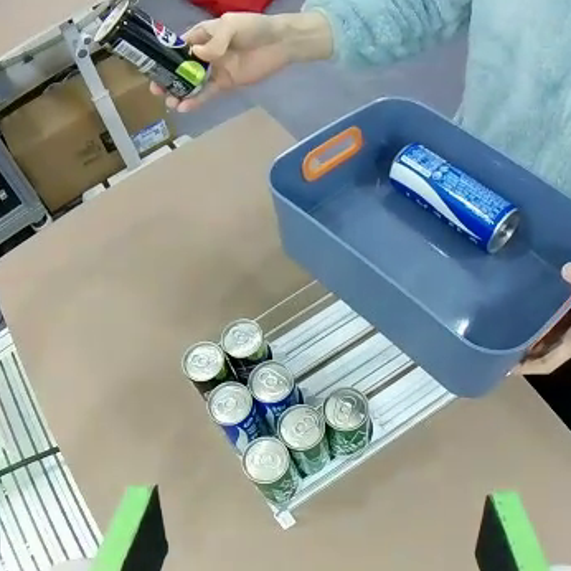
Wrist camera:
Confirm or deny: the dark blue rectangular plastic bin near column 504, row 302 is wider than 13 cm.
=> Yes
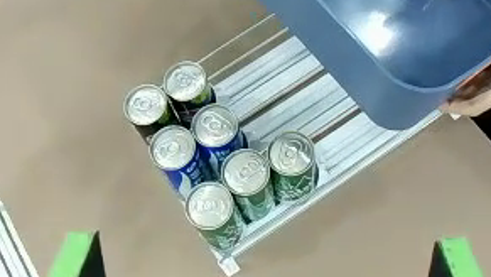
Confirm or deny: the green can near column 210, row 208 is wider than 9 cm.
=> No
